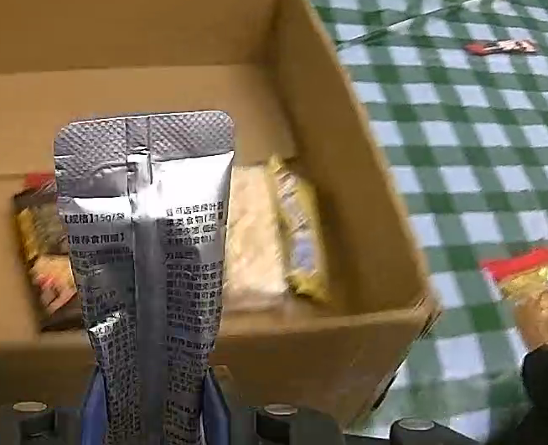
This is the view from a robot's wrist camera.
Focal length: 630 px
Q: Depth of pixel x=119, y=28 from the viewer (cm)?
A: 50.9 centimetres
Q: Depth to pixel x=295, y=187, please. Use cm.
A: 44.5 centimetres
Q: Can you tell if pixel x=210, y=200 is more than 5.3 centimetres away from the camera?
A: yes
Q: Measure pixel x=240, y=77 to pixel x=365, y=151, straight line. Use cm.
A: 20.7 centimetres
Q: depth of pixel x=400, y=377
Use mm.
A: 416 millimetres
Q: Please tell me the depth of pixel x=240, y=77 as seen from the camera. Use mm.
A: 552 millimetres
